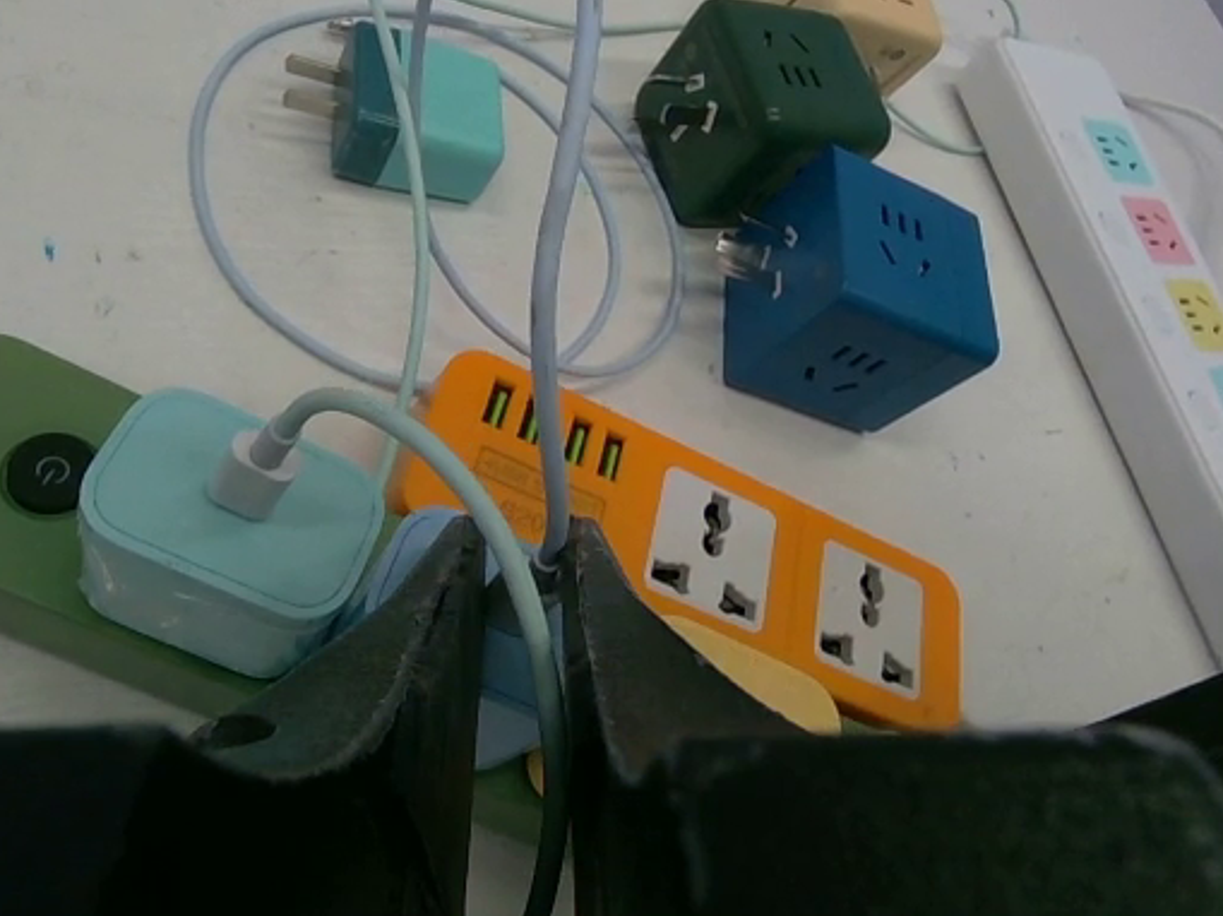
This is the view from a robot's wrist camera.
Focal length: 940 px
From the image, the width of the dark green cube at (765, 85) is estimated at 7.6 centimeters.
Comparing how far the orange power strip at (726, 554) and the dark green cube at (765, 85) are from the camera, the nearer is the orange power strip.
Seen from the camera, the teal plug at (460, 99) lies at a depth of 26.7 centimeters.
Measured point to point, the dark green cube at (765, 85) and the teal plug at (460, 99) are 9.2 centimeters apart.
